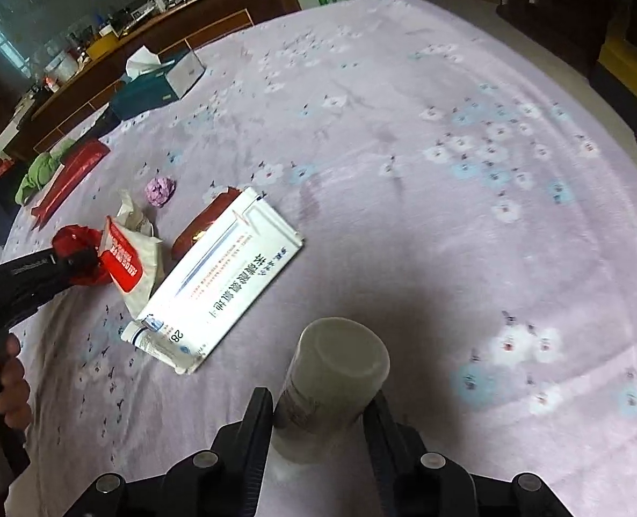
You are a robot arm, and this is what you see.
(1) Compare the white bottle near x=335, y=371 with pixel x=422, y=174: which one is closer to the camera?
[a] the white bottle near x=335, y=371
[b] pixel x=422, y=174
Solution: a
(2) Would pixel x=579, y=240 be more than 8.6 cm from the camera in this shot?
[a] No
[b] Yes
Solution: b
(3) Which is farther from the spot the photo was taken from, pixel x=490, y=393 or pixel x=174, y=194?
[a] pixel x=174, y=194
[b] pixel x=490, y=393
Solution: a
